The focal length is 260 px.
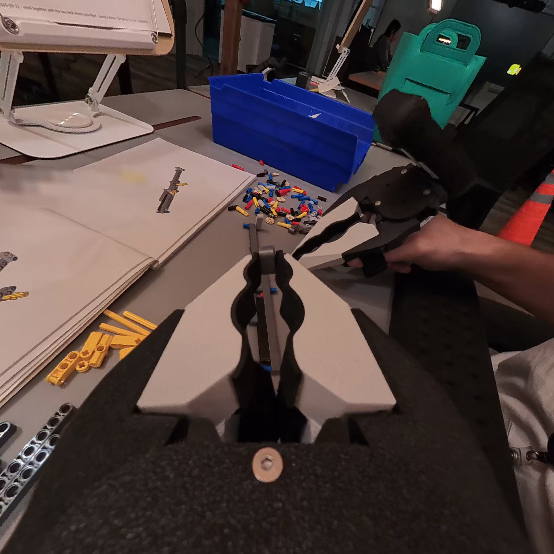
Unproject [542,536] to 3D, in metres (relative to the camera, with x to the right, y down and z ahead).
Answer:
(0.174, 0.171, 0.166)

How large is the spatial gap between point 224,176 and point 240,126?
0.127m

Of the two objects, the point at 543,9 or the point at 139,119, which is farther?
the point at 543,9

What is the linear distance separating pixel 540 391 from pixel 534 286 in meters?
0.114

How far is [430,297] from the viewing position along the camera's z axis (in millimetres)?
301

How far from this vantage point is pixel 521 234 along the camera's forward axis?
1.804 m

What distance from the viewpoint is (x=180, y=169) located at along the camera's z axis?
0.405 meters

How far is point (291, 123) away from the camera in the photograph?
0.440 m

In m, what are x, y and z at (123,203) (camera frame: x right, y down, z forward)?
(-0.189, -0.089, 0.313)

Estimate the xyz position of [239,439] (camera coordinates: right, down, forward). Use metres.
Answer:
(-0.026, 0.110, 0.168)

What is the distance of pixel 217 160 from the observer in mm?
469

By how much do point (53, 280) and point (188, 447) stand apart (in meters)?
0.243

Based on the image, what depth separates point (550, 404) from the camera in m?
0.213

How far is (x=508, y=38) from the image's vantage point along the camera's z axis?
4.569m

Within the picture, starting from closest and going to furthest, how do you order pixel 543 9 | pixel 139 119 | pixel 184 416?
pixel 184 416 < pixel 139 119 < pixel 543 9

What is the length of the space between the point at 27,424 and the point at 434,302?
1.206 ft

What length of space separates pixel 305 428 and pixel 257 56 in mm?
5712

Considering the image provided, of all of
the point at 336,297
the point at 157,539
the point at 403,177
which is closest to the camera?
the point at 157,539

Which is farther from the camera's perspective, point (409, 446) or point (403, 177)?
point (403, 177)

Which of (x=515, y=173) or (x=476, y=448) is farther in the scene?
(x=515, y=173)

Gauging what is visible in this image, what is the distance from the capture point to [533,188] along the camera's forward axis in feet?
12.467

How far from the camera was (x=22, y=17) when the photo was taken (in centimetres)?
27.2

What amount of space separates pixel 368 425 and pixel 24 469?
187 mm
